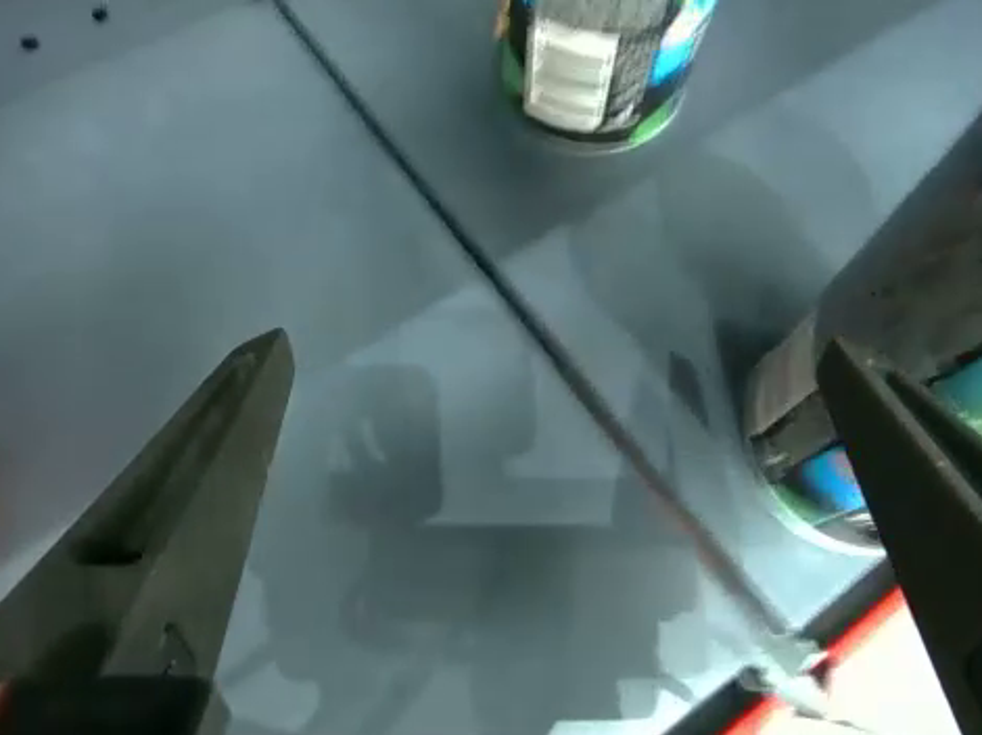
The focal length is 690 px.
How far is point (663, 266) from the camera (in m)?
0.221
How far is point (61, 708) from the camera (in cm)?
6.1
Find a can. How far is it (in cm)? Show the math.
Location: (596, 53)
Endpoints: (502, 76), (688, 76)
Size in the image = 688 - 502 = 186 px
Actual size ≈ 5.9 cm
Depth = focal length · actual size / size in the image = 690 · 5.9 / 186 = 21.9 cm
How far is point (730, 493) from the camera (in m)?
0.195
